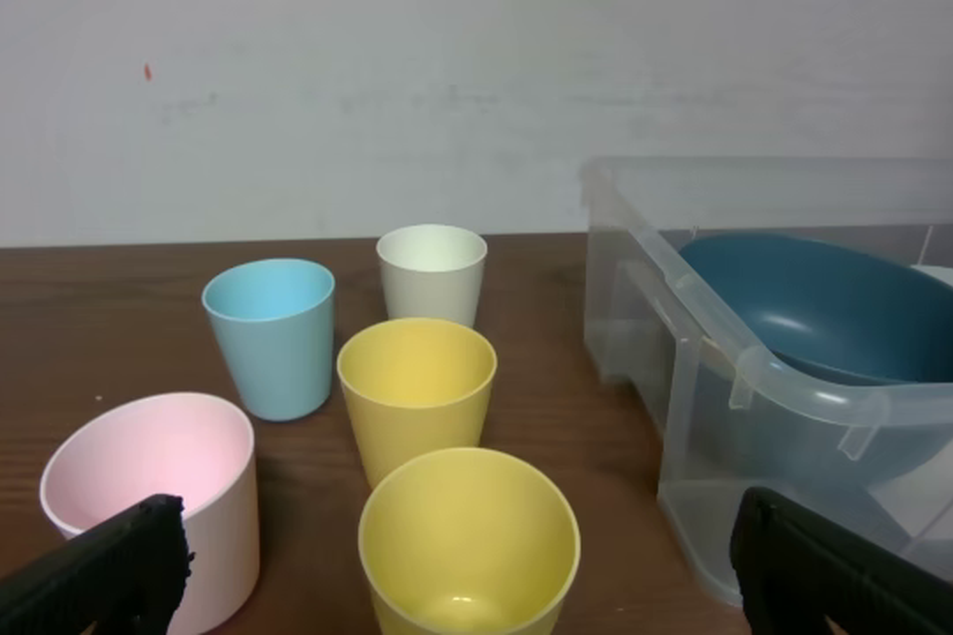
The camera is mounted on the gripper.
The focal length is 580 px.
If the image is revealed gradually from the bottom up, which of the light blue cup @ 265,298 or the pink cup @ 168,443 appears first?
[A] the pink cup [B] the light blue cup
[A] the pink cup
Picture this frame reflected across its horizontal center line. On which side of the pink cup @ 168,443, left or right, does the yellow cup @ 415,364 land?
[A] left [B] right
[B] right
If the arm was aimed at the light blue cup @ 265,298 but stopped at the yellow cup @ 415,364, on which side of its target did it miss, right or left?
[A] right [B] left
[A] right
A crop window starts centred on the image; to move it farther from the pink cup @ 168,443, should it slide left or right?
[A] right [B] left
[A] right
